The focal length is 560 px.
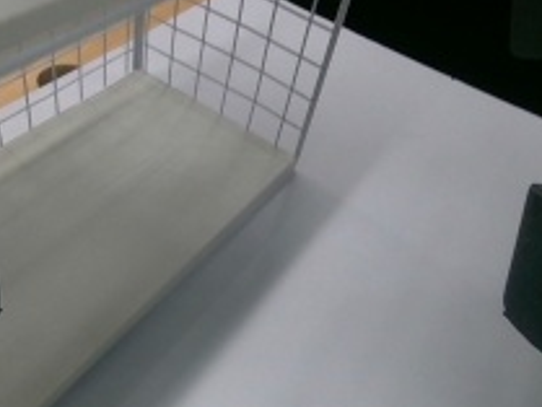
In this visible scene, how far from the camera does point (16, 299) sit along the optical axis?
28.6cm

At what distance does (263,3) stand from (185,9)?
0.083 meters

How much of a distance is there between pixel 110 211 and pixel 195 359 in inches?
4.22

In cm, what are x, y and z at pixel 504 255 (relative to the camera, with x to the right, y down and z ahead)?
(16.1, 3.6, 40.8)

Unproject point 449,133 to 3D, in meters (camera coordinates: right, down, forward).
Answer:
(0.150, -0.059, 0.499)

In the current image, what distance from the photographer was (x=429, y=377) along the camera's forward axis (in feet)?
1.070

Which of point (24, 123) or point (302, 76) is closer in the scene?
point (24, 123)

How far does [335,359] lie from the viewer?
32.1 cm

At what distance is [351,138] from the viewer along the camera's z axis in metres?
0.467

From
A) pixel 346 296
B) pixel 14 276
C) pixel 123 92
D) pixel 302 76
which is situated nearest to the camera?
pixel 14 276

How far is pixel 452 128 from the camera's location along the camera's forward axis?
504 millimetres

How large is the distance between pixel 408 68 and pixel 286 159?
8.68 inches

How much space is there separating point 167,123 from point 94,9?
259 mm

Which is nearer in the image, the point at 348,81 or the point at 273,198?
the point at 273,198

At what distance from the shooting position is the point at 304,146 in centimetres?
44.8

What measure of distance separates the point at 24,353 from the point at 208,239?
12.5 centimetres

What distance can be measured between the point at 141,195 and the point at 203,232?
0.048 meters

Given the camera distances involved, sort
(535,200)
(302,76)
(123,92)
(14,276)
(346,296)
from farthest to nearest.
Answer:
(302,76) > (123,92) > (346,296) > (14,276) > (535,200)

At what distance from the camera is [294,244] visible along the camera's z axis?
37.5cm

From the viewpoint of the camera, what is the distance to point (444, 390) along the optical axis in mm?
322

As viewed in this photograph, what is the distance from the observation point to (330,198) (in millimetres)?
413

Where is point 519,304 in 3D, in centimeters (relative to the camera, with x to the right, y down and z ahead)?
(3.9, 1.6, 9.4)

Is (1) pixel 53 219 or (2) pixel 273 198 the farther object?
(2) pixel 273 198
